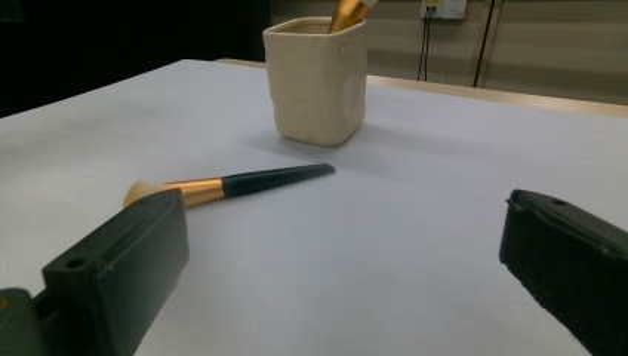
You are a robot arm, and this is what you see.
(1) Quick one: how much further out is the surface at (498, 68) than the surface at (255, 208) in cm? Roughly is fine.
Solution: 107 centimetres
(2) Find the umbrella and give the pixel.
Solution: I can't find the umbrella in this picture.
(3) Can you tell me whether the cup or the surface at (461, 57) is closer to the camera?
Solution: the cup
